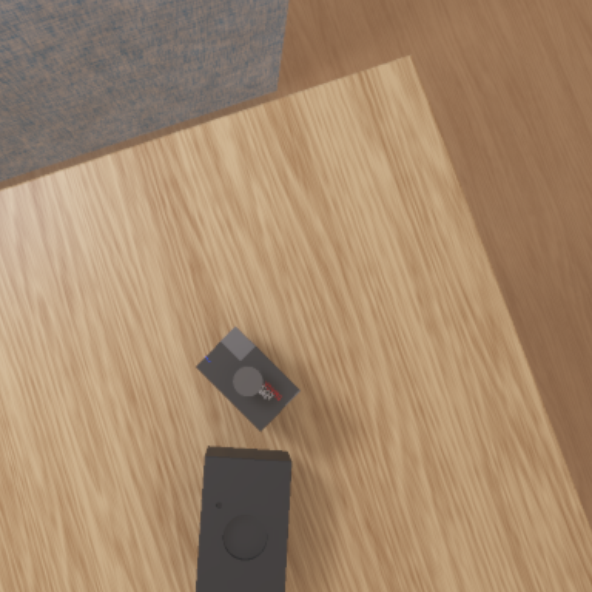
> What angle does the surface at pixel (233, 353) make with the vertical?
roughly 90°
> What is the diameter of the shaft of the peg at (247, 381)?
roughly 2.2cm
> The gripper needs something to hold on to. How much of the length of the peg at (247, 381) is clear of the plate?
roughly 2.0cm
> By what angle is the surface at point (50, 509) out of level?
roughly 0°
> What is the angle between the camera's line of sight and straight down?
roughly 6°
